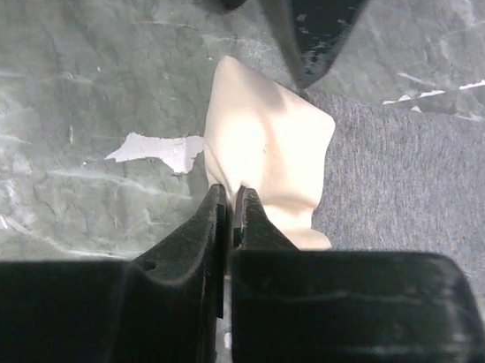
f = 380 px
Prompt: Between the white fleck at <175, 150> and the grey cloth at <449, 185>, which lies closer to the gripper fingers?
Response: The white fleck.

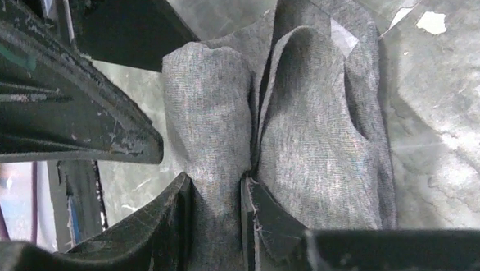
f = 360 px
Prompt: Between the white fleck at <430, 23> and the grey cloth at <273, 112>, which lies closer to the gripper fingers?
Response: The grey cloth.

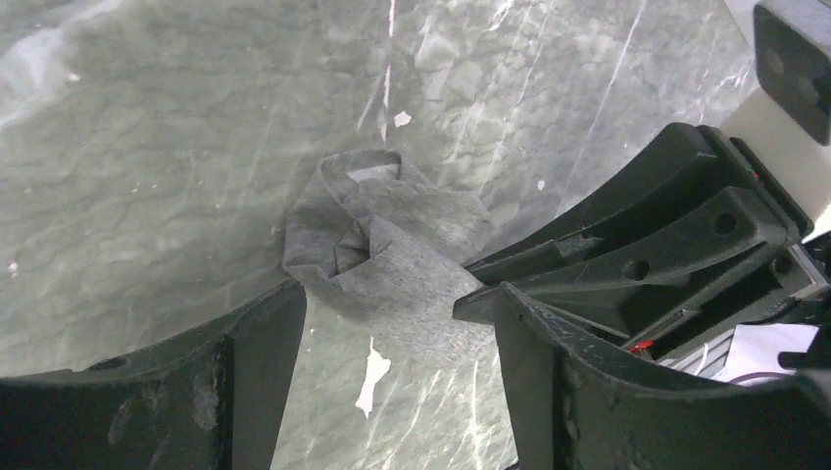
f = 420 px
Prompt: Between the white fleck at <379, 364> and the grey cloth at <385, 230>, which lies closer to the gripper fingers?
Response: The grey cloth.

